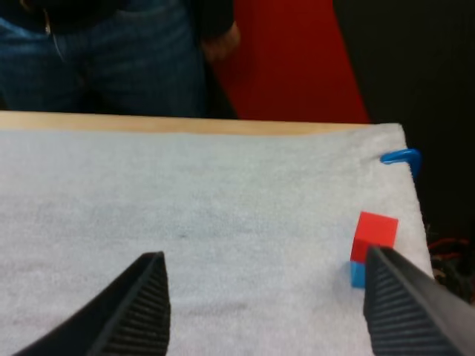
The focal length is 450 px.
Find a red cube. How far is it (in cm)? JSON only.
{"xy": [376, 230], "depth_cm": 46.3}
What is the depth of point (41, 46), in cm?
72.3
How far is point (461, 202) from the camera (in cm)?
115.3
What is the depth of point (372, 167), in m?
0.63
